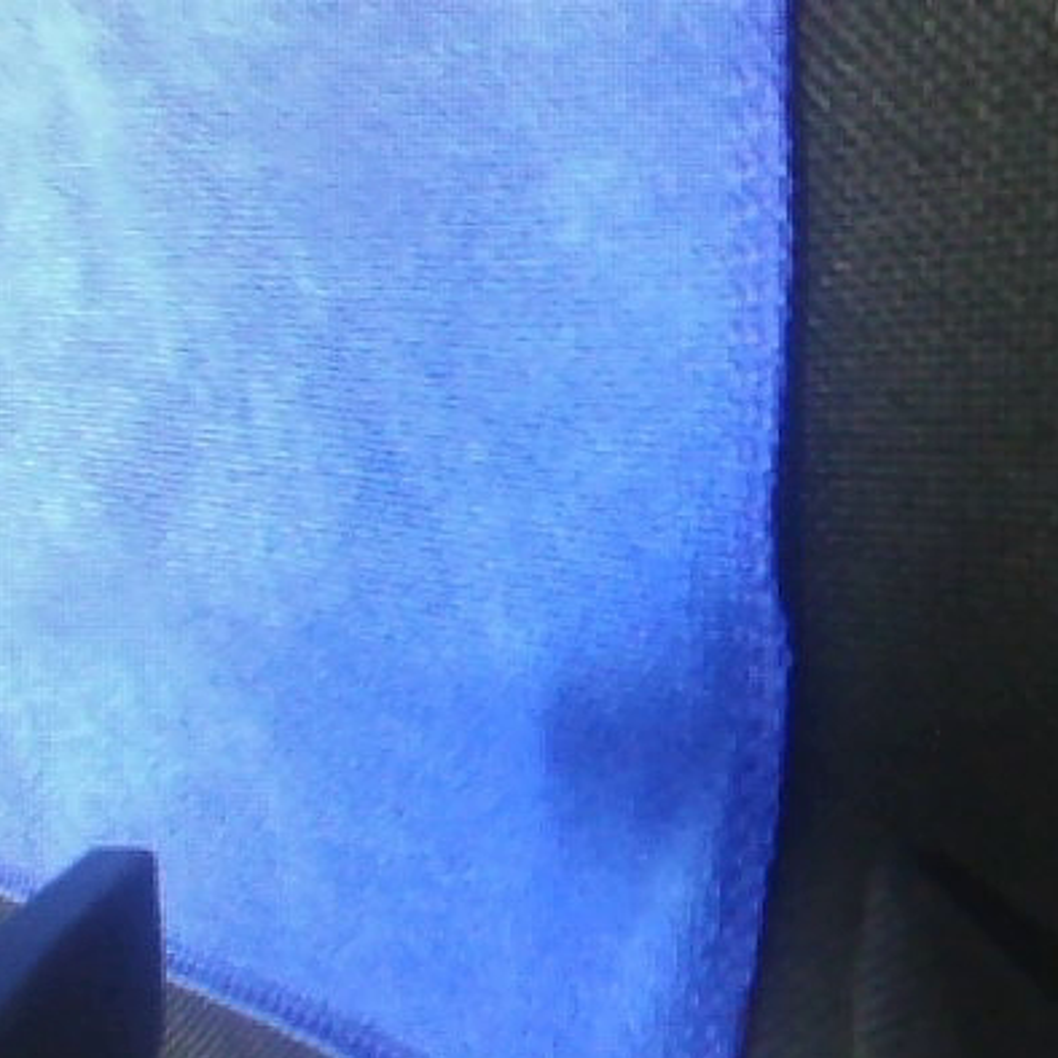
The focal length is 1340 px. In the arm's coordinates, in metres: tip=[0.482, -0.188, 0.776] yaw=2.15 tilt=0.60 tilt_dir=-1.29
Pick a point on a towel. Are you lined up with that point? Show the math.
Towel: at (216, 428)
Where the gripper would land if lowered straight down: (667, 836)
Offset right in the image ≈ -0.069 m
Offset up in the image ≈ 0.040 m
Image right, in the arm's axes = (cos(yaw), sin(yaw)) = (cos(2.15), sin(2.15)) = (-0.547, 0.837)
Image up, in the arm's axes = (-sin(yaw), cos(yaw)) = (-0.837, -0.547)
Move = offset right * image right + offset up * image up = -0.069 * (-0.547, 0.837) + 0.040 * (-0.837, -0.547) = (0.004, -0.080) m
Target = tip + move = (0.482, -0.188) + (0.004, -0.080) = (0.486, -0.268) m
Distance to move = sqrt(0.004^2 + (-0.080)^2) = 0.080 m
Lined up (within 0.02 m)? 0.080 >= 0.02, so no
